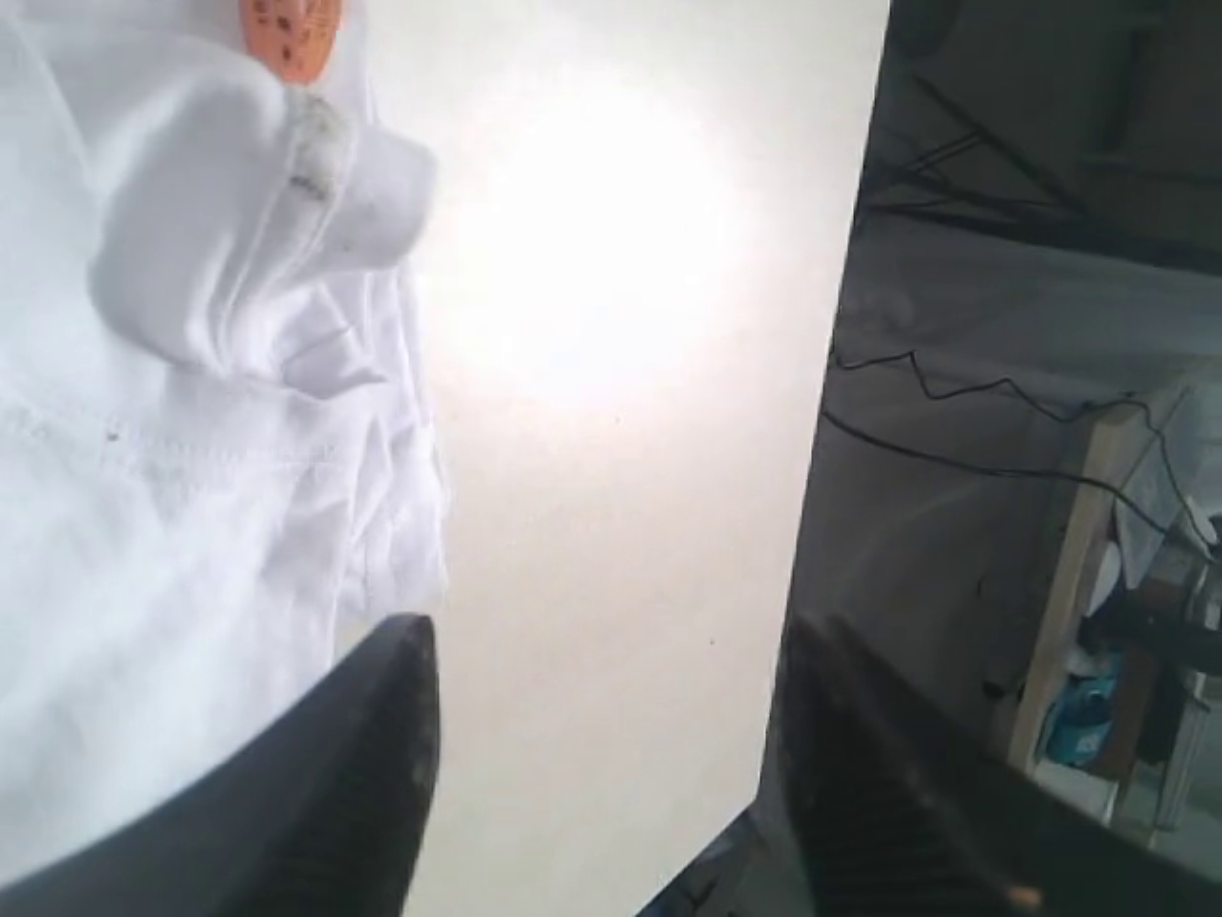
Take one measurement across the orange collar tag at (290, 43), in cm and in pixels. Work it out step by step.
Actual size ≈ 1.8 cm
Edge pixels: (243, 43), (335, 43)
Size in pixels = 335 − 243 = 92 px
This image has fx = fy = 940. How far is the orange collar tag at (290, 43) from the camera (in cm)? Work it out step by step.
Distance = focal length × actual size ÷ size in pixels = 940 × 1.8 ÷ 92 = 18.4 cm
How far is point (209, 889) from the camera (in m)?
0.062
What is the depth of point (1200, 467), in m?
1.308
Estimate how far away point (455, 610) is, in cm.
27.5
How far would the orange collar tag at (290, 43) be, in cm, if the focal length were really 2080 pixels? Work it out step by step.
Distance = focal length × actual size ÷ size in pixels = 2080 × 1.8 ÷ 92 = 40.7 cm
